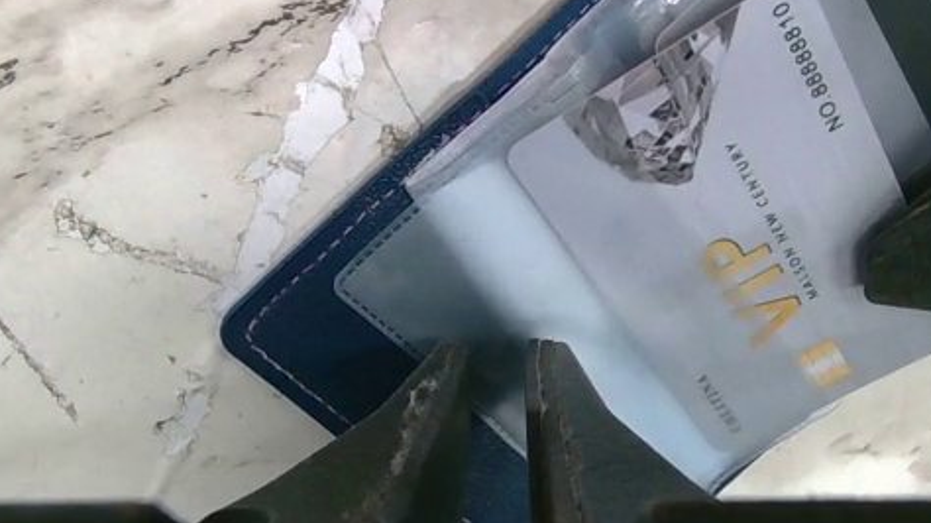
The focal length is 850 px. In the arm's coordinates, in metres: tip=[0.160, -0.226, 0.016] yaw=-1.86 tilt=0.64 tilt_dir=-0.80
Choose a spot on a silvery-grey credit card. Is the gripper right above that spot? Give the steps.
Silvery-grey credit card: pixel (725, 223)
Spot straight below the gripper: (496, 353)
Offset right in the image ≈ 0.039 m
Offset up in the image ≈ 0.022 m
Image right, in the arm's axes = (cos(yaw), sin(yaw)) = (cos(-1.86), sin(-1.86)) = (-0.285, -0.958)
Image up, in the arm's axes = (-sin(yaw), cos(yaw)) = (0.958, -0.285)
Move = offset right × image right + offset up × image up = 0.039 × (-0.285, -0.958) + 0.022 × (0.958, -0.285) = (0.010, -0.044) m
Target = tip + move = (0.160, -0.226) + (0.010, -0.044) = (0.170, -0.270) m
Distance to move = √(0.010² + (-0.044)²) = 0.045 m
Lined up (within 0.02 m)? 0.045 ≥ 0.02, so no
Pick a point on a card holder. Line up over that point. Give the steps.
Card holder: pixel (311, 343)
Spot straight below the gripper: (496, 353)
Offset right in the image ≈ -0.032 m
Offset up in the image ≈ 0.005 m
Image right, in the arm's axes = (cos(yaw), sin(yaw)) = (cos(-1.86), sin(-1.86)) = (-0.285, -0.958)
Image up, in the arm's axes = (-sin(yaw), cos(yaw)) = (0.958, -0.285)
Move = offset right × image right + offset up × image up = -0.032 × (-0.285, -0.958) + 0.005 × (0.958, -0.285) = (0.014, 0.029) m
Target = tip + move = (0.160, -0.226) + (0.014, 0.029) = (0.174, -0.197) m
Distance to move = √(0.014² + 0.029²) = 0.032 m
Lined up already (within 0.02 m)? 0.032 ≥ 0.02, so no
